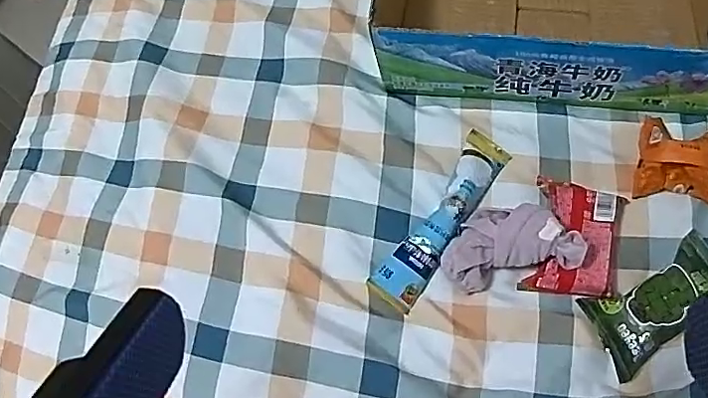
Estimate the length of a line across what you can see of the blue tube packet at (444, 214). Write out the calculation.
Actual span ≈ 17.6 cm
Endpoints: (384, 299), (495, 144)
Span in pixels = √((495 - 384)² + (299 - 144)²) = 191 px
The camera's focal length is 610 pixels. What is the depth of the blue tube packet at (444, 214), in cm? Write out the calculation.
Distance from the camera = focal length × actual span / span in pixels = 610 × 17.6 / 191 = 56.2 cm
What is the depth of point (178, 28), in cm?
67.0
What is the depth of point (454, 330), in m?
0.494
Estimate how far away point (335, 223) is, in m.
0.542
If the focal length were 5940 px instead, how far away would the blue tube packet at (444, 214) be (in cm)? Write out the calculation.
Distance from the camera = focal length × actual span / span in pixels = 5940 × 17.6 / 191 = 547.4 cm
